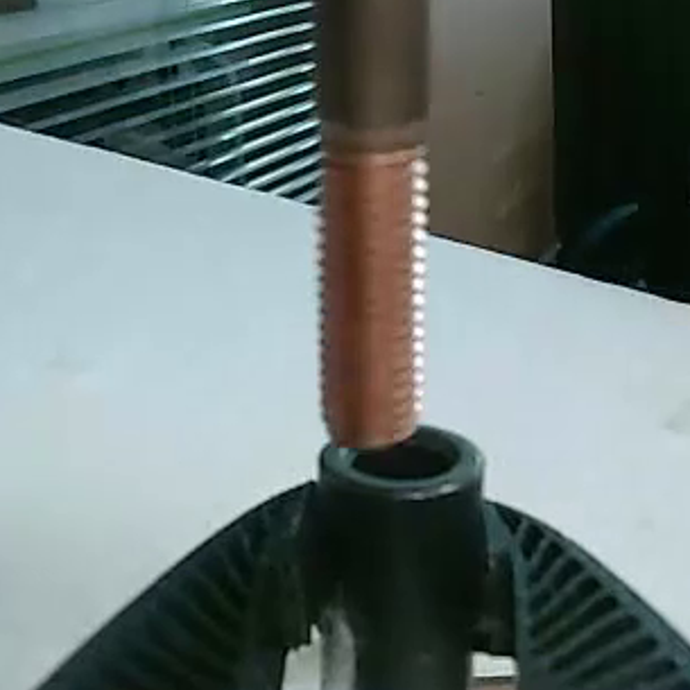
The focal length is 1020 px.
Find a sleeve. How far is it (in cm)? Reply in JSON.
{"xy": [401, 630], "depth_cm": 11.7}
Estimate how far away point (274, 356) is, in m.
0.416
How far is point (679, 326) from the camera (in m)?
0.452
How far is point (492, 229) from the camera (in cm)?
109.9
